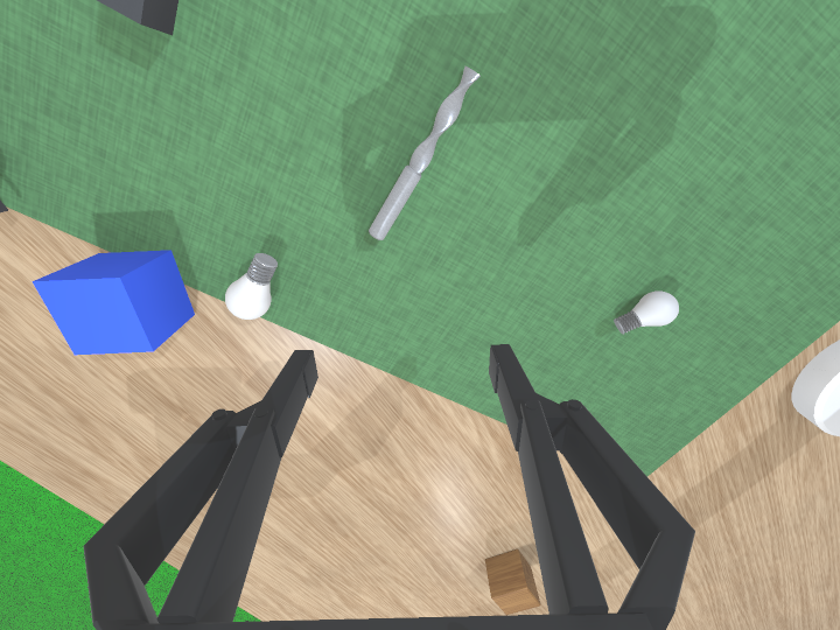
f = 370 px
Under 50 centimeters from my fingertips to the block near (511, 582)? (Y/N)
Y
How far ahead of the fingertips is the drill bit near (421, 158), measured along the gripper's pointing direction? (Unit: cm) Reply in plain English.
6.6 centimeters.
What forward distance along the tool axis separates the fingertips from the bulb near (252, 289)? (Unit: cm) Reply in plain English.
5.3 centimeters forward.
Does the bulb near (649, 312) sit on the left-hand side of the gripper in this picture? (Y/N)
N
